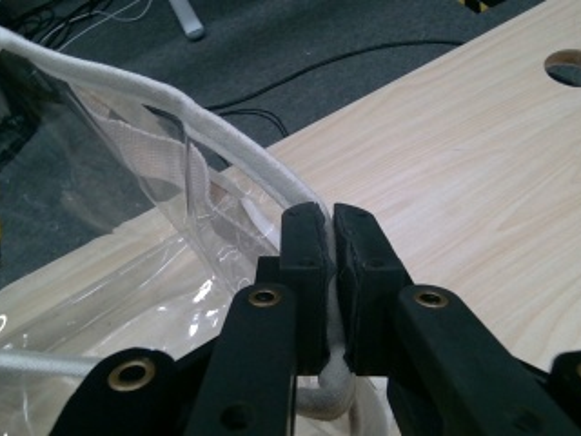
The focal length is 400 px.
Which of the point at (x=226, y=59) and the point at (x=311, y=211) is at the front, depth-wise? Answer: The point at (x=311, y=211)
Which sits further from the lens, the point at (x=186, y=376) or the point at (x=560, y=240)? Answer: The point at (x=560, y=240)
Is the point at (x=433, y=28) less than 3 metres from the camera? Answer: Yep
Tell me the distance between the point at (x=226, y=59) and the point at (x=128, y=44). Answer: ~0.46 metres
